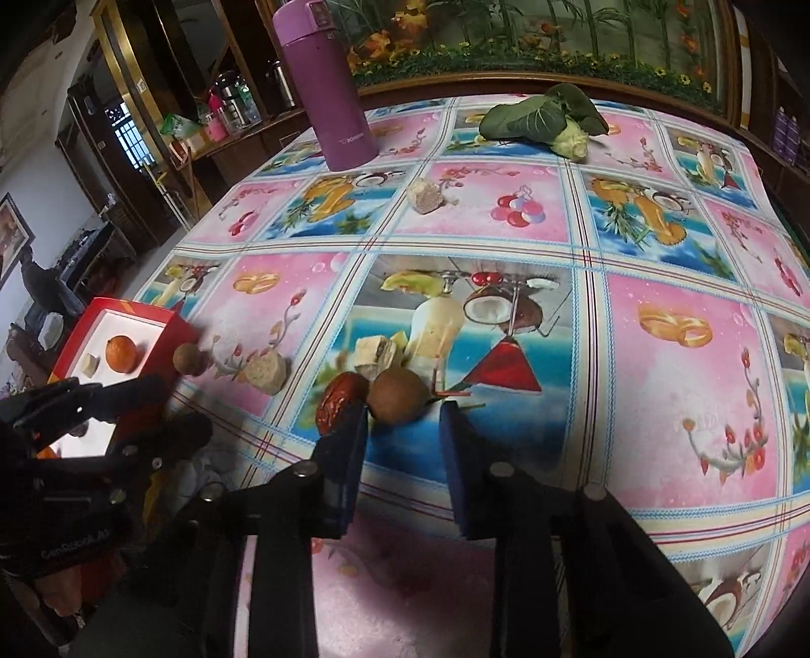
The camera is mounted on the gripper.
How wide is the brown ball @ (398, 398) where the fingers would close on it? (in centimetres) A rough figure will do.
2 cm
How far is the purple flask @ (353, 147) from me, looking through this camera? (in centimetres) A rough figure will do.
30 cm
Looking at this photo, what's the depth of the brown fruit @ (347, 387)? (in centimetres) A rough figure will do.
13 cm
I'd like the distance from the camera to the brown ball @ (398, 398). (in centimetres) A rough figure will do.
12 cm
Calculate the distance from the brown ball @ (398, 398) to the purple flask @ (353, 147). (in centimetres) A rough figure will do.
30 cm
